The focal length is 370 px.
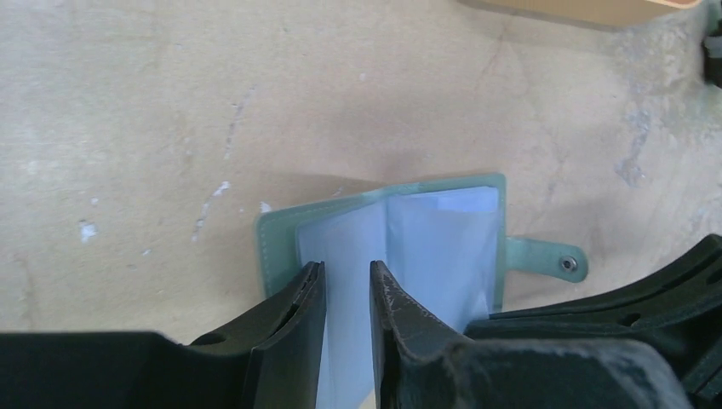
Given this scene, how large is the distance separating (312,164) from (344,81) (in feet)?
0.145

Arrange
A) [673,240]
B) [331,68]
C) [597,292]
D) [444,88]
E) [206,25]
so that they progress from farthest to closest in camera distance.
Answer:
[673,240] → [597,292] → [444,88] → [331,68] → [206,25]

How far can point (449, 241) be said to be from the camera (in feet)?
0.705

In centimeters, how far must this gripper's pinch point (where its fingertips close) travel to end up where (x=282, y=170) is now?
5.9

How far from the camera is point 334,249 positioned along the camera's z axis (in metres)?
0.184

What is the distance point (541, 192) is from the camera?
243 millimetres

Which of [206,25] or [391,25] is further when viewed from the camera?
[391,25]

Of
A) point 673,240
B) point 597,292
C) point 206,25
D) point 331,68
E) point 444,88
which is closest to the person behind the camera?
point 206,25

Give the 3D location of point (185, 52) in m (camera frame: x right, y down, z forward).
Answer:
(-0.076, -0.065, 0.151)

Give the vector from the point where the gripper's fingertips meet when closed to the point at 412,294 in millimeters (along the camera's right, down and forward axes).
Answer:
(34, 24, 60)

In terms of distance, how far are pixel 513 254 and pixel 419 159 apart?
9.4 centimetres

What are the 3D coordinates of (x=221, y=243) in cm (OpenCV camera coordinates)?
(-6.7, 1.6, 16.8)

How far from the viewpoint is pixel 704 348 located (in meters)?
0.129

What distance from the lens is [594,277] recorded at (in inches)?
10.94

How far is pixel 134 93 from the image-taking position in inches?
5.77

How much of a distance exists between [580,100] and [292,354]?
10.03 inches

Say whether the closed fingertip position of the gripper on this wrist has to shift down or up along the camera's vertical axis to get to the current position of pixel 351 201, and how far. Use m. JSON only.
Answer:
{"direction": "up", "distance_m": 0.028}

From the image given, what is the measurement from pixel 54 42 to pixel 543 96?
0.249 meters

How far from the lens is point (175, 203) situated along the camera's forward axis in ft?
0.518

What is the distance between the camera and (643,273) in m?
0.303

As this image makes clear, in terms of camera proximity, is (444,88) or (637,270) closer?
(444,88)

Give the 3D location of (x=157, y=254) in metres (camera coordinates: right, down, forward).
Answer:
(-0.091, 0.020, 0.158)

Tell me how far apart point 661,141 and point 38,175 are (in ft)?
1.285

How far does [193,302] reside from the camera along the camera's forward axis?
167mm

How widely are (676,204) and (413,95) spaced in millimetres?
269

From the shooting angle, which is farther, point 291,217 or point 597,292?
point 597,292

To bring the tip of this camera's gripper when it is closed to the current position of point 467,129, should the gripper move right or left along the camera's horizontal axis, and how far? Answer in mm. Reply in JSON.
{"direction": "right", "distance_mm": 66}
